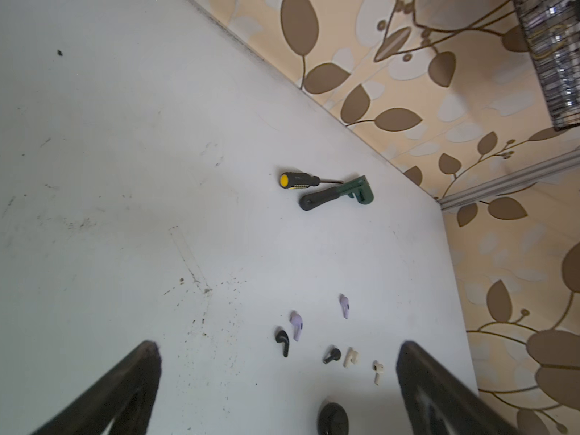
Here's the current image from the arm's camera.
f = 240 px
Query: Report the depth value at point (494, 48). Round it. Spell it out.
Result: nineteen inches
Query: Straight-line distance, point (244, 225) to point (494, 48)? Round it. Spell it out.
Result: twenty-three inches
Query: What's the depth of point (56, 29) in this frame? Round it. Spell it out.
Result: eleven inches
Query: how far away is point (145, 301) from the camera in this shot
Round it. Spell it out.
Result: ten inches
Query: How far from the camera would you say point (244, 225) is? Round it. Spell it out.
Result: fourteen inches
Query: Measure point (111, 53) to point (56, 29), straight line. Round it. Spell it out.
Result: two inches
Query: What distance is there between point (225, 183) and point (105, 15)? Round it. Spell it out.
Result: ten inches
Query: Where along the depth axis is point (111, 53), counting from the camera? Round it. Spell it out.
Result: twelve inches
